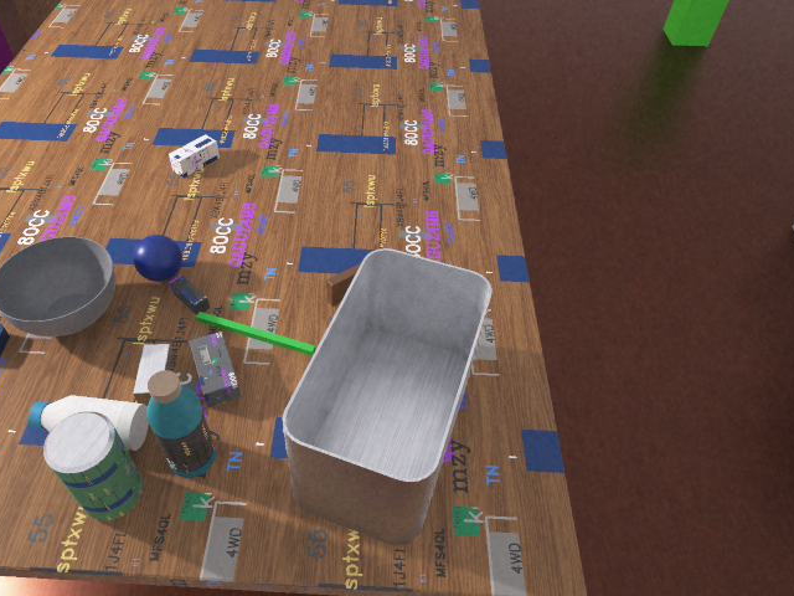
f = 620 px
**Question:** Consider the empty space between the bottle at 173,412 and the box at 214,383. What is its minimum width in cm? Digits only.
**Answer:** 3.7

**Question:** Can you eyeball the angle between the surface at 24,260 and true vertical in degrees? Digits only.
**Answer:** 7

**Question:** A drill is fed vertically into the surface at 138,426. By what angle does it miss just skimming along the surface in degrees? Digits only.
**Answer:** 0

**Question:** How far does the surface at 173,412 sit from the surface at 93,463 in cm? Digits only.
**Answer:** 8.4

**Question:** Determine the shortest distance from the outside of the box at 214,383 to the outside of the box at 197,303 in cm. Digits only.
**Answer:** 6.2

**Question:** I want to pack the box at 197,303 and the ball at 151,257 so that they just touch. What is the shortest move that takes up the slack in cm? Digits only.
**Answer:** 0.7

